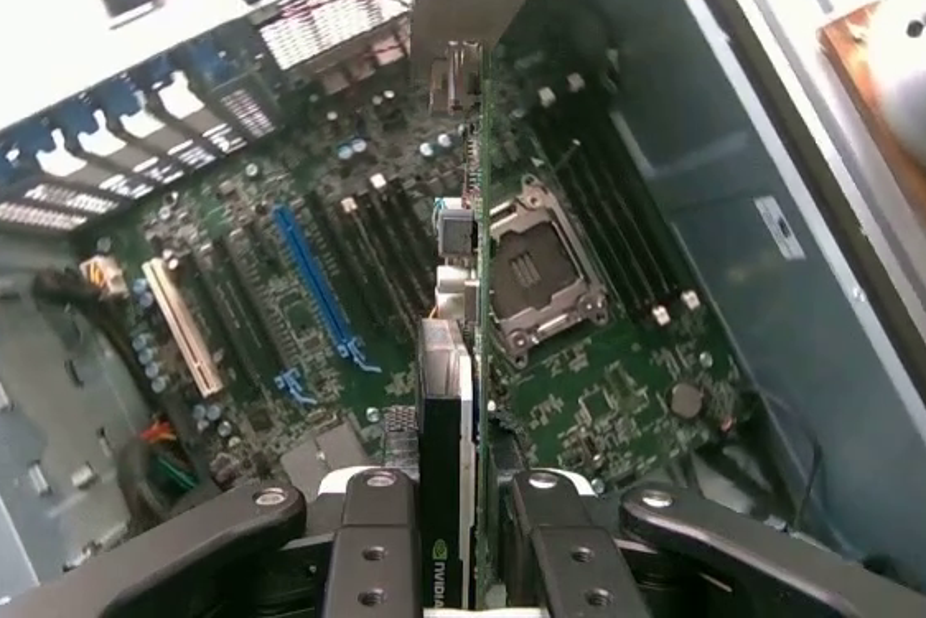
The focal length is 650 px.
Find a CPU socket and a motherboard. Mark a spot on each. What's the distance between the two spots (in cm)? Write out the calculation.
CPU socket: at (546, 287), depth ≈ 39.3 cm
Motherboard: at (275, 280), depth ≈ 39.2 cm
Offset across the image ≈ 16.3 cm
Depth offset = 39.3 - 39.2 = 0.1 cm
Total distance = √(offset across the image² + depth offset²) = √(16.3² + 0.1²) = 16.3 cm
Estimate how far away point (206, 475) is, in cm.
36.4
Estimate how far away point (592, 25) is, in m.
0.365
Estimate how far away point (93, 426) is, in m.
0.321
